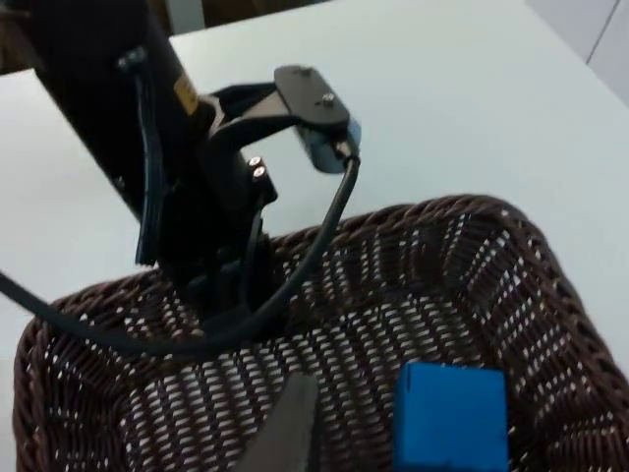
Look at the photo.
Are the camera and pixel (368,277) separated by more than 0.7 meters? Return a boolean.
False
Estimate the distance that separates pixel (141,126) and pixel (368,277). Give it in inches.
8.5 inches.
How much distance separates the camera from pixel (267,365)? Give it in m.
0.426 meters.
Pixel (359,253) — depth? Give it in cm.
38.7 centimeters.
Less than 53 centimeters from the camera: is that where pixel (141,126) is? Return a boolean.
True
